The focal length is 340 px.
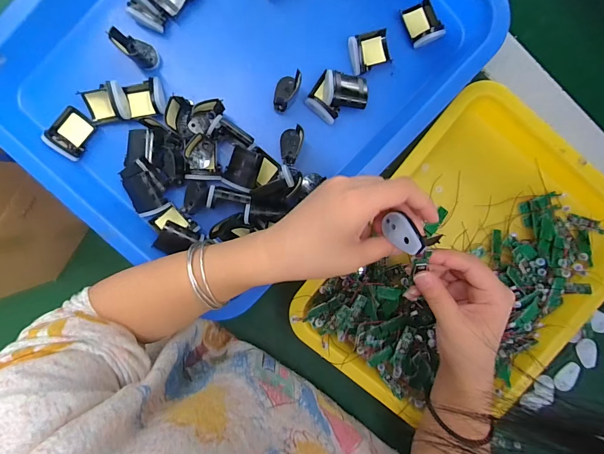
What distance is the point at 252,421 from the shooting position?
26.2cm

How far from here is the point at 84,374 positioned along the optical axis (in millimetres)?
232

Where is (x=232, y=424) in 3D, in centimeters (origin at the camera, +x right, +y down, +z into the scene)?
(-5.0, 14.2, 24.8)

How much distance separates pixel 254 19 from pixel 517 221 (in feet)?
1.178

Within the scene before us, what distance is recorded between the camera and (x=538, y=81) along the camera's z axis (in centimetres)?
38.7

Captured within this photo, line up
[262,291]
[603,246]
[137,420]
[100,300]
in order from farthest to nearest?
[603,246], [262,291], [100,300], [137,420]

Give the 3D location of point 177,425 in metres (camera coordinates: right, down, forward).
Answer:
(-0.081, 0.128, 0.223)

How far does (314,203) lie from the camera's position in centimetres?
24.7

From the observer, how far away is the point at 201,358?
1.150ft

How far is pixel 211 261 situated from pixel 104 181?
177 millimetres

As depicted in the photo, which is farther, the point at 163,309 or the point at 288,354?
the point at 288,354

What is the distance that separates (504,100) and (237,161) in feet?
0.911

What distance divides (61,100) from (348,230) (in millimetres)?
334

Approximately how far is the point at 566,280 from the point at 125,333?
43.7cm

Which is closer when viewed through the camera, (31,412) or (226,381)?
(31,412)

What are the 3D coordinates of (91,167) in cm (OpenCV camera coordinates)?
(-21.6, -6.1, 35.4)

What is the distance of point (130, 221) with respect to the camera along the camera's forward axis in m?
0.349

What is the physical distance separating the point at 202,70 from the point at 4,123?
0.626 ft

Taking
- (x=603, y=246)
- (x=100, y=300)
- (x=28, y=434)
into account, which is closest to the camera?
(x=28, y=434)

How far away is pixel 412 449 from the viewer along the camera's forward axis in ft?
1.204

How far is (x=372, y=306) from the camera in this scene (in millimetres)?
361

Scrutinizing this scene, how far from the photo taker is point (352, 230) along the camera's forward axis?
23.5 cm
